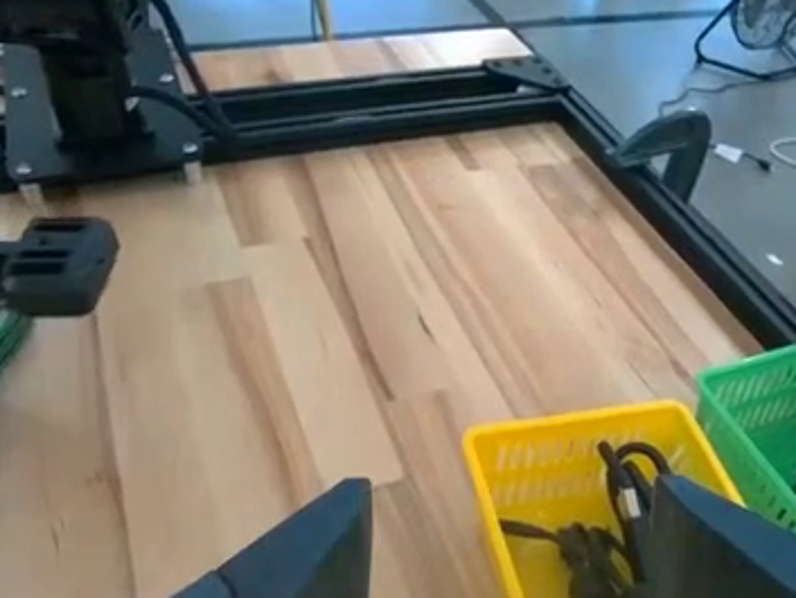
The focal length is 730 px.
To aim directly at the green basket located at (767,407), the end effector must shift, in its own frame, down.
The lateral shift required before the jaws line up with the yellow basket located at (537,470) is 31 mm to the right.
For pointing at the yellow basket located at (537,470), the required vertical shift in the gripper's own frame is down.
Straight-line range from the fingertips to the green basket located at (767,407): 330 mm.
